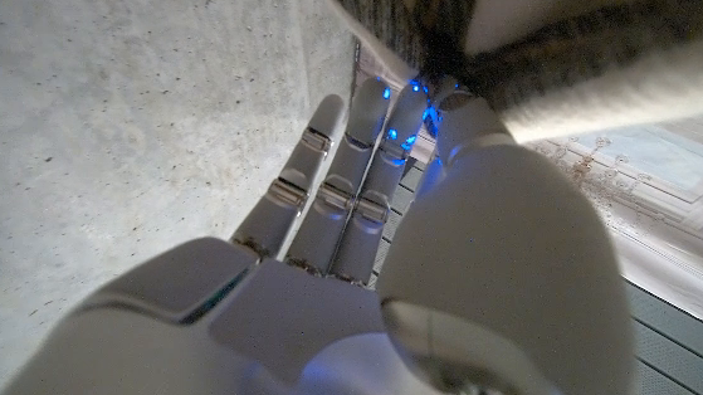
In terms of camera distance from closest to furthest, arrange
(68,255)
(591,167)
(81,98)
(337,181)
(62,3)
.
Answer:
(337,181) → (62,3) → (81,98) → (68,255) → (591,167)

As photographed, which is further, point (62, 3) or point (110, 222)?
point (110, 222)

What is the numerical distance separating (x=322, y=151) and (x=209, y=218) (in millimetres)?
698

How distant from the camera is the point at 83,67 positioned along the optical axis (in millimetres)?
430

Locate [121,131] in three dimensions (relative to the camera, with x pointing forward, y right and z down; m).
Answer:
(0.501, -0.382, -0.100)

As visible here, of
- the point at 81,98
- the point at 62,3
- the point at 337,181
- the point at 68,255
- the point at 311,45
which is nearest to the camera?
the point at 337,181

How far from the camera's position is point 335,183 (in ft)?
0.410

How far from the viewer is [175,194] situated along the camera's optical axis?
630mm

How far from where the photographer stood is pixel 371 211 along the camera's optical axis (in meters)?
0.120

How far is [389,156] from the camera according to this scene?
12.5 centimetres

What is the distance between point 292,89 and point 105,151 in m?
0.425

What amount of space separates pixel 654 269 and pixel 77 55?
1.185m

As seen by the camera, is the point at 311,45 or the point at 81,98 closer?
the point at 81,98

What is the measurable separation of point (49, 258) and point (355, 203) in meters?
0.628

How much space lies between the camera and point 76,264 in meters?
0.531

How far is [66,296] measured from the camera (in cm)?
54.0

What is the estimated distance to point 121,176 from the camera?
1.739 ft

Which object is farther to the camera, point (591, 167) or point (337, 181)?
point (591, 167)

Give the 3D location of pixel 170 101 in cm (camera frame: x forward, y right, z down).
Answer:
(54.2, -32.7, -16.0)

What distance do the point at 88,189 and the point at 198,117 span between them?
212mm

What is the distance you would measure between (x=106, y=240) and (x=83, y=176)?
0.430ft

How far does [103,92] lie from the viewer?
460 mm

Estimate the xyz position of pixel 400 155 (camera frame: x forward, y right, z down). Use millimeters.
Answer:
(125, 23, -17)
